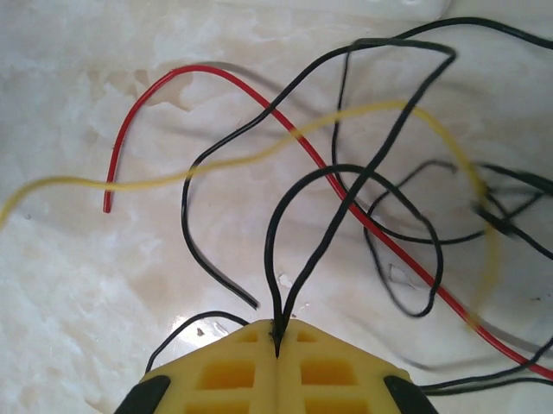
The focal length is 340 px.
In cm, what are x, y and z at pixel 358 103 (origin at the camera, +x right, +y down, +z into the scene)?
(3.8, -4.9, 15.7)

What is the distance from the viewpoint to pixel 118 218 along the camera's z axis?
19.7 centimetres

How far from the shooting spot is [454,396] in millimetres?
140

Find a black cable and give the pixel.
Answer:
(270, 251)

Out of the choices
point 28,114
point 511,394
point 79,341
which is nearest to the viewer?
point 511,394

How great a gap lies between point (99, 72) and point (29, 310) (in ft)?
0.518

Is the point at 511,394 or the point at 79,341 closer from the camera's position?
the point at 511,394

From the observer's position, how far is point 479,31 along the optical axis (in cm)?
14.1

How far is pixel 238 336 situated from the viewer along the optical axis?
3.16 inches

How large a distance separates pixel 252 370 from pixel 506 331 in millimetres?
119

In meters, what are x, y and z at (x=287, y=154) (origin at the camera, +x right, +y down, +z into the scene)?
(0.005, -0.027, 0.166)

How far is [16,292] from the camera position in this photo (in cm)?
22.2

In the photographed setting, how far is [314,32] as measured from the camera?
0.164 m

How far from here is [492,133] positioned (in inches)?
5.47

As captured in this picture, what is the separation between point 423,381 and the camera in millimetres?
144

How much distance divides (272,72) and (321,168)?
56 mm

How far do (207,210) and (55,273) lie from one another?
11.5 cm

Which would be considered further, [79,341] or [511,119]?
[79,341]
